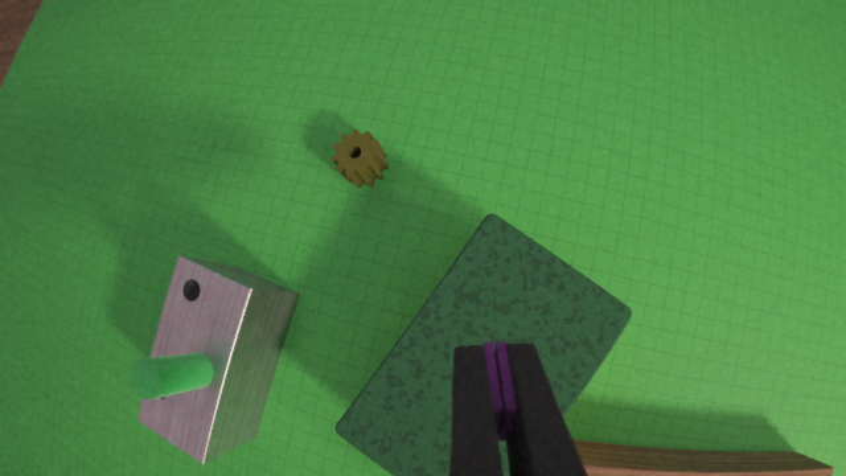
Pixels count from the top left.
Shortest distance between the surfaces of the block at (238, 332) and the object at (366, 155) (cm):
6 centimetres
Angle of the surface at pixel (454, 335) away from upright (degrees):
90°
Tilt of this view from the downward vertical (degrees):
12°
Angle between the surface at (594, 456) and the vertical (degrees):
0°
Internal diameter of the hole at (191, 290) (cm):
1 centimetre
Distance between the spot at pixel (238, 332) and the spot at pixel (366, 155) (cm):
9 centimetres
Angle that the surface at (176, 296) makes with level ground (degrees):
1°
